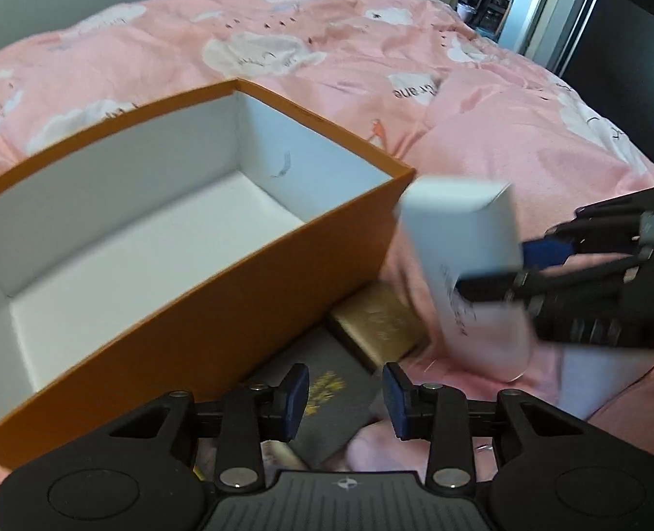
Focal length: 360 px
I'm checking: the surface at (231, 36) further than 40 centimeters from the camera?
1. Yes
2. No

1

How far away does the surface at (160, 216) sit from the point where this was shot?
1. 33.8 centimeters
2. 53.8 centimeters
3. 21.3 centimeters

1

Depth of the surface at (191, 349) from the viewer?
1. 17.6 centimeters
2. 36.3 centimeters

1

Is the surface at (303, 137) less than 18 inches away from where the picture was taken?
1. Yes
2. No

1

